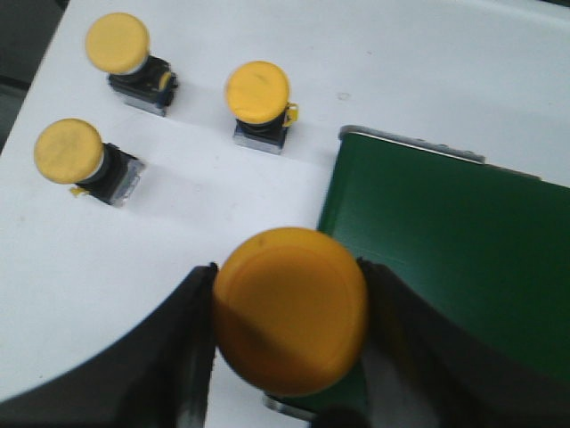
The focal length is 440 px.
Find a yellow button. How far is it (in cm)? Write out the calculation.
Position in the image: (291, 307)
Opposite edges: (290, 227), (290, 395)
Span in the image = 395 − 227 = 168 px
Physical span ≈ 3.9 cm
Depth = focal length × physical span ÷ span in the image = 440 × 3.9 ÷ 168 = 10.2 cm
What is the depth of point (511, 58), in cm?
33.4
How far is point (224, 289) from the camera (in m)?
0.11
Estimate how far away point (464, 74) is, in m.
0.33
